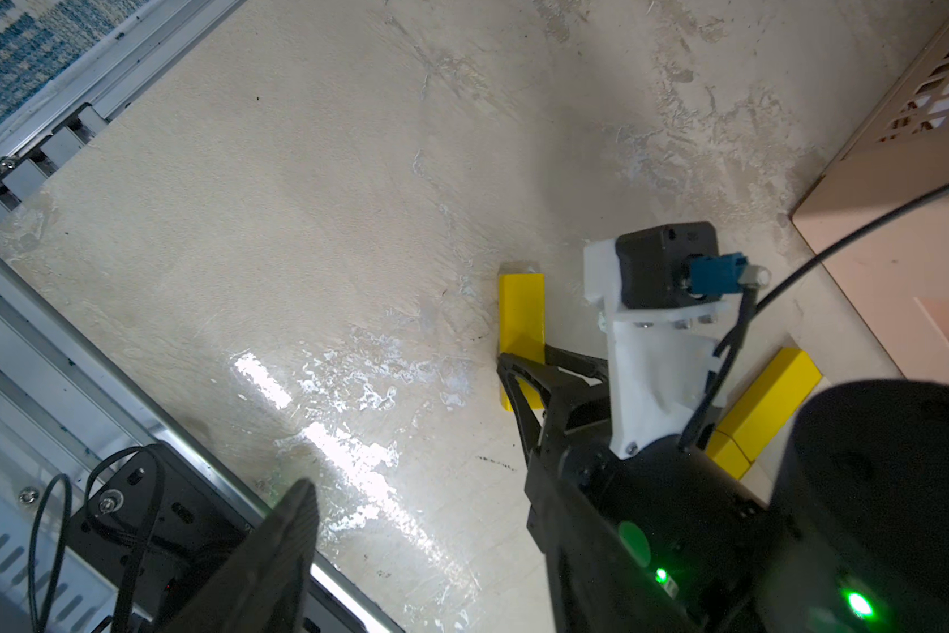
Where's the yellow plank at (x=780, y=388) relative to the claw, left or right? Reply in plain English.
Compared with the jaws, the yellow plank at (x=780, y=388) is off to the right.
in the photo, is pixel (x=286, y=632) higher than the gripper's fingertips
No.
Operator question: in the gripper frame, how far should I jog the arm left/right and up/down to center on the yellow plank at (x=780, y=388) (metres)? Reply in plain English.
The alignment correction needed for the yellow plank at (x=780, y=388) in the gripper frame is 0.268 m to the right and 0.116 m down.
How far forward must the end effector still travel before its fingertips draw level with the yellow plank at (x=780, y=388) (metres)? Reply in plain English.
Along the gripper's pointing direction, the yellow plank at (x=780, y=388) lies ahead of the fingertips by 0.171 m.
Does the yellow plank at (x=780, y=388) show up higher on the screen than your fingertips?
Yes.
